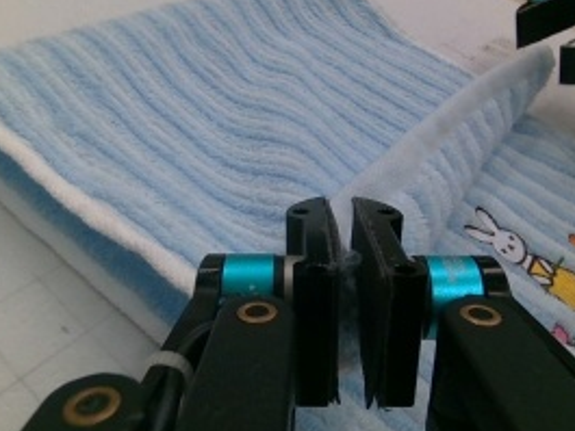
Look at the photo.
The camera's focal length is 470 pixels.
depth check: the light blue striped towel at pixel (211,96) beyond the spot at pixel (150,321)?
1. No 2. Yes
2
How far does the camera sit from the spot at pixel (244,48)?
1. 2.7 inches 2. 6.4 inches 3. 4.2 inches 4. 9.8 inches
4
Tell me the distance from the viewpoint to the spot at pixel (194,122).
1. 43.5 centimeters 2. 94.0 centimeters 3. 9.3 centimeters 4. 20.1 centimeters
4
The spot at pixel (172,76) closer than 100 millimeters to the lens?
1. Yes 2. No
2
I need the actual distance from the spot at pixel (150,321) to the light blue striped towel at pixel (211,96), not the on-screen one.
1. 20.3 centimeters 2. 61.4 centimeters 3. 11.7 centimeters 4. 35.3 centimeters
3
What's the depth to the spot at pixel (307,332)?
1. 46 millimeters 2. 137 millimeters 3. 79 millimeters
3
